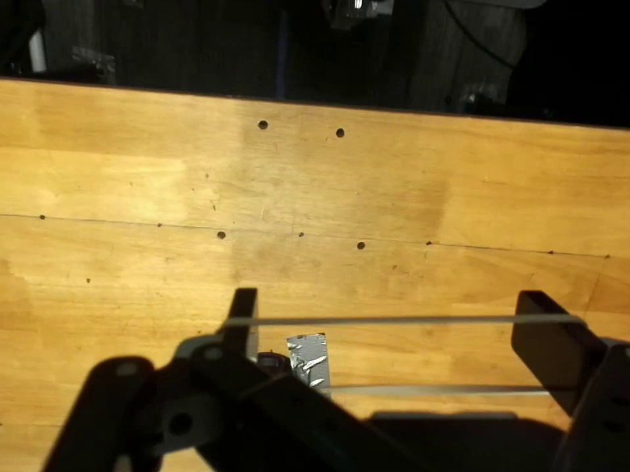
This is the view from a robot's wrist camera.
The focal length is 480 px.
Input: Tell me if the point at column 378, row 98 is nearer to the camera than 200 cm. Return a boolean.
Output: true
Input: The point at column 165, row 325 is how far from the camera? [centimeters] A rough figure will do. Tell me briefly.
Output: Somewhere near 59 cm.
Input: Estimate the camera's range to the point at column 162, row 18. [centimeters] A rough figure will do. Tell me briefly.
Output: Looks like 129 cm.
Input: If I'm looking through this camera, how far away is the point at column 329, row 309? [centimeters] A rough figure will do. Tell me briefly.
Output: The point at column 329, row 309 sits about 59 cm away.
